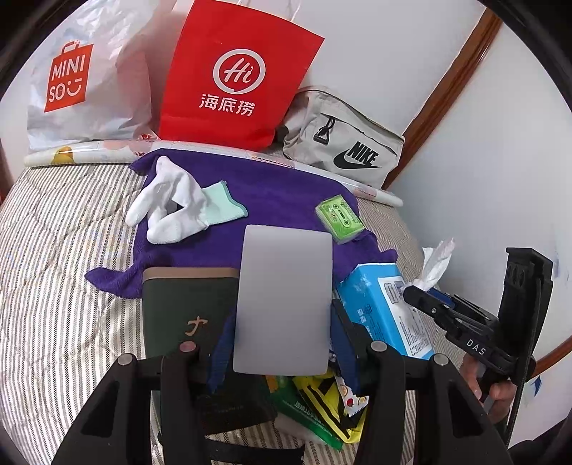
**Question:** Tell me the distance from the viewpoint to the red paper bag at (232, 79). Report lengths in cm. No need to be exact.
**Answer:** roughly 27 cm

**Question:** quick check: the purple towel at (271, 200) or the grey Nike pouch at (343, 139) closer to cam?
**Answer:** the purple towel

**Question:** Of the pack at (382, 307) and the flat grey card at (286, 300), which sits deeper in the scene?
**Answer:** the pack

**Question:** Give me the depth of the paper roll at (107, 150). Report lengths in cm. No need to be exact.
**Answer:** roughly 22 cm

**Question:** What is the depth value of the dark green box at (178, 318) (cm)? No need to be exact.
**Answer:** roughly 13 cm

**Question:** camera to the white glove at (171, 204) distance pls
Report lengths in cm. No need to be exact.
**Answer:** roughly 21 cm

